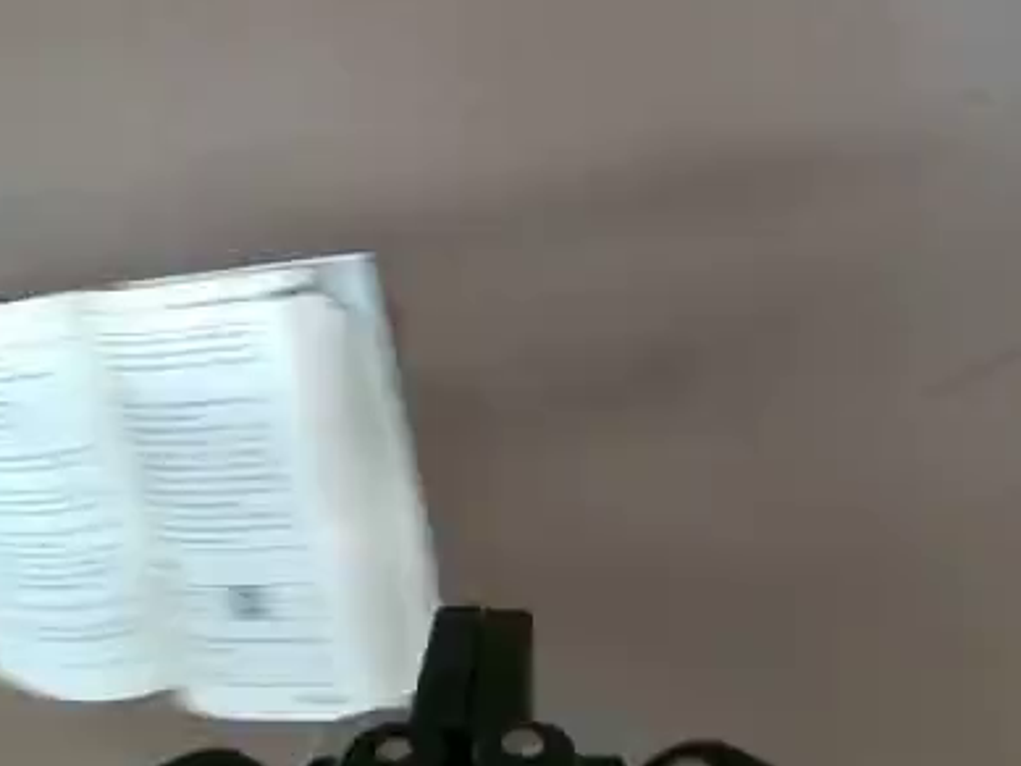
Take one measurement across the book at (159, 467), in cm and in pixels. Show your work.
Actual size ≈ 23.9 cm
Edges: (136, 283), (190, 708)
Size in pixels = √((190 - 136)² + (708 - 283)²) = 428 px
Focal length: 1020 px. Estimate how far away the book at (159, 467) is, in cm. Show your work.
Distance = focal length · actual size / size in pixels = 1020 · 23.9 / 428 = 57.0 cm
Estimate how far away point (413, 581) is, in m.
0.53
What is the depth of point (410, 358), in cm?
51.2
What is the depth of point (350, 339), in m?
0.50
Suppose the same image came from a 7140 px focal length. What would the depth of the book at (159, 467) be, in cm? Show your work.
Distance = focal length · actual size / size in pixels = 7140 · 23.9 / 428 = 398.7 cm
